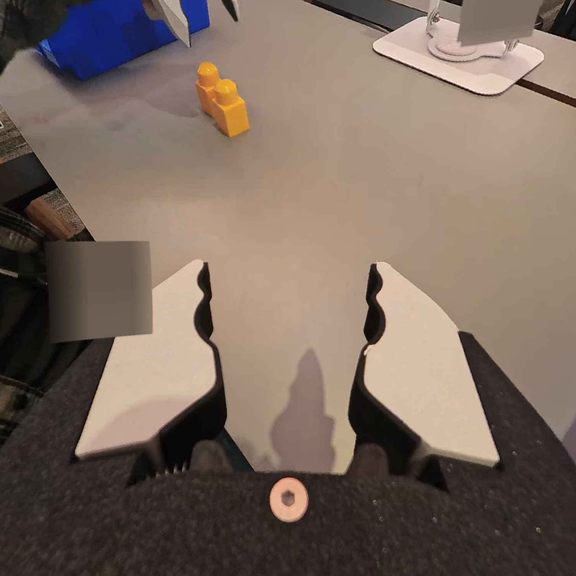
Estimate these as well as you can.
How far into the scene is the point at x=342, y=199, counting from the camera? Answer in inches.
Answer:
Approximately 13.7 in
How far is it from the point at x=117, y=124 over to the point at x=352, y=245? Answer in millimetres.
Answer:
Approximately 386 mm
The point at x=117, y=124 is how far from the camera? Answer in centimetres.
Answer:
Approximately 44.4 cm
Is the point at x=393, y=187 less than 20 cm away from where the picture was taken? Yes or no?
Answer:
No
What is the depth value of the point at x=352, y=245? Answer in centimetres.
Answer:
Approximately 31.6 cm
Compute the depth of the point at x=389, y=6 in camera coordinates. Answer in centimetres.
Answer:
Approximately 59.1 cm
